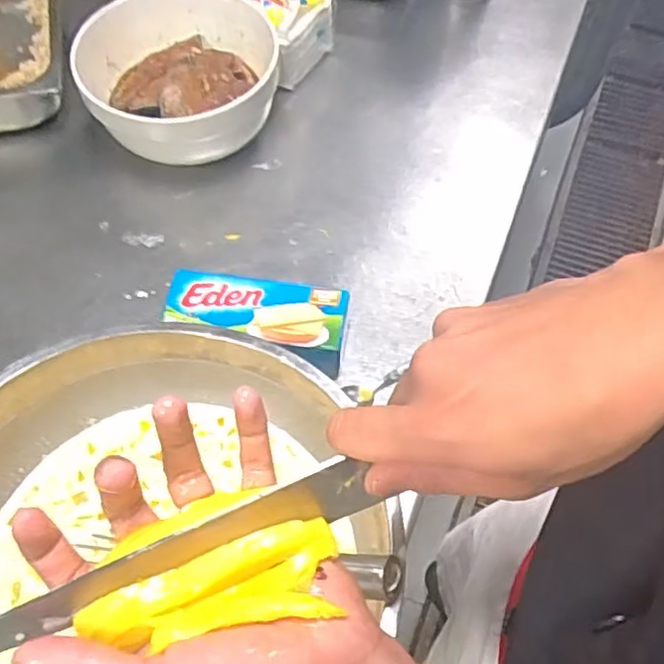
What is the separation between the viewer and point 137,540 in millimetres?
290

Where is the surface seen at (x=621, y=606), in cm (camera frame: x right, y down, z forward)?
(12.8, 12.1, 27.2)

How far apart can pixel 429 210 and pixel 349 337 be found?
0.597 ft

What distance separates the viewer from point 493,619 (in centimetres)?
40.7

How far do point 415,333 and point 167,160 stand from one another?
1.026 ft

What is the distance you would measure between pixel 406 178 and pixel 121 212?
299 millimetres

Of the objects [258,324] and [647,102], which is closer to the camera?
[258,324]

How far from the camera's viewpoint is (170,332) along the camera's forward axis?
45.6cm

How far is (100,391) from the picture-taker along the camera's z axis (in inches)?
18.92

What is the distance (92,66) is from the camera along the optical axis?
0.764 meters

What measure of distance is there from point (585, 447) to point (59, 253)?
56.0 cm

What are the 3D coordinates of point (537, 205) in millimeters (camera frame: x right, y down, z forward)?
(538, -325, 1749)

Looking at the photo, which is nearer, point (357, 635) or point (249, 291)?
point (357, 635)

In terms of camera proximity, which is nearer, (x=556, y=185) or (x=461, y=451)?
(x=461, y=451)

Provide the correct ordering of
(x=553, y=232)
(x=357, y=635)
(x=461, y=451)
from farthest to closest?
(x=553, y=232)
(x=357, y=635)
(x=461, y=451)

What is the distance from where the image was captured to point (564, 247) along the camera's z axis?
164.9 cm

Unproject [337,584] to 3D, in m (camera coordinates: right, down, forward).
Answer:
(0.002, 0.112, 0.276)

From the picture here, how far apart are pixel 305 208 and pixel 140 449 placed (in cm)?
32.3

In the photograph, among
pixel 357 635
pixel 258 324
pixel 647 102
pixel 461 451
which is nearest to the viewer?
pixel 461 451

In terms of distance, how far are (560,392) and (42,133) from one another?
27.59 inches

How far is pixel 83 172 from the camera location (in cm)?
72.0

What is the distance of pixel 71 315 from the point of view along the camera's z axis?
62.4cm

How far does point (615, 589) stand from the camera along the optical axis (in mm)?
287
